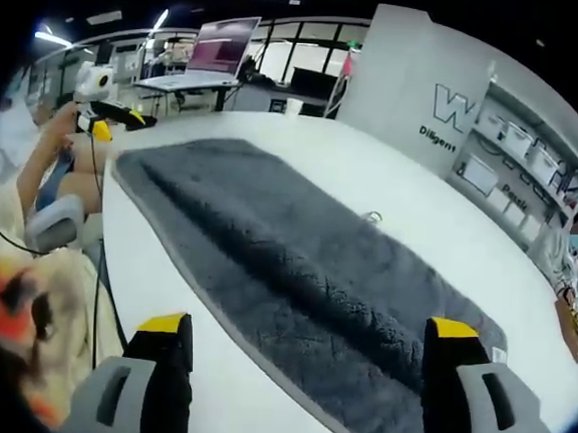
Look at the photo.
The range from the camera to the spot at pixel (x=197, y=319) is 15.4 cm.
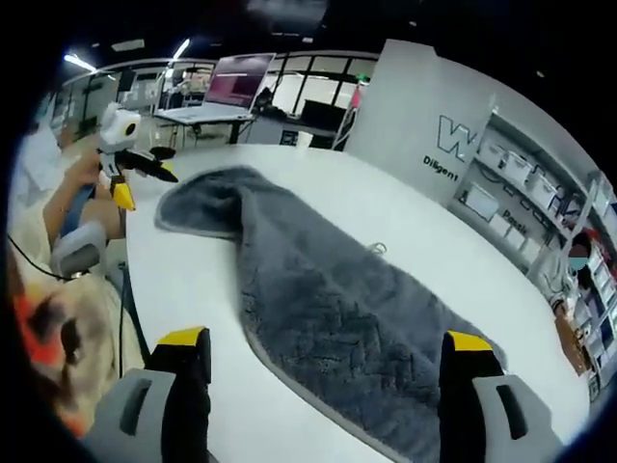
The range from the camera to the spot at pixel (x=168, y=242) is 22.7 cm.
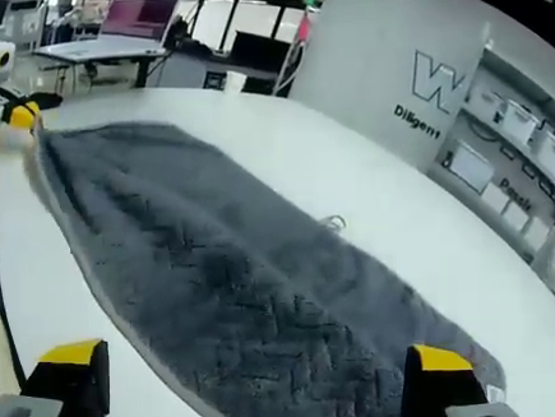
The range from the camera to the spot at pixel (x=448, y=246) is 48.4 cm.
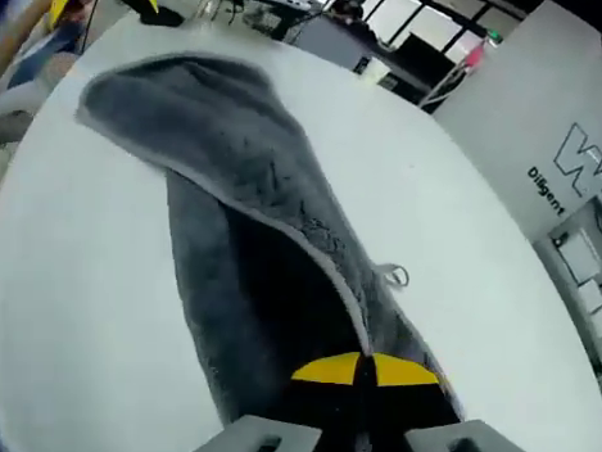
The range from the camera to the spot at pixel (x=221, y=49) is 42.5 cm.
